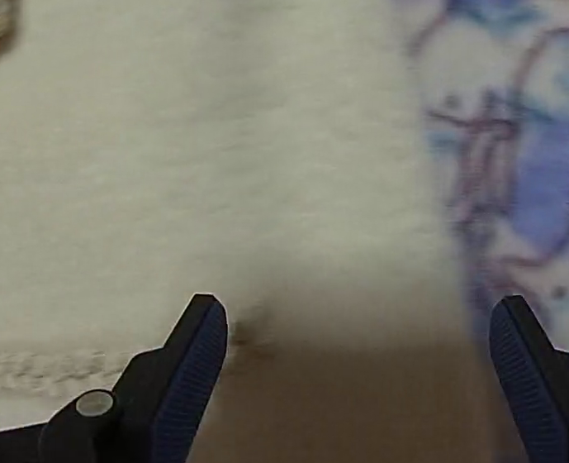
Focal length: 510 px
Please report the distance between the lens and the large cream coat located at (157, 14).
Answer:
~0.150 m.
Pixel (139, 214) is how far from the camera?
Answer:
~0.150 m.
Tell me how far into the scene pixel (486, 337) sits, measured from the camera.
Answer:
~0.149 m.
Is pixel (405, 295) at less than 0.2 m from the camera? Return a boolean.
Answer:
True
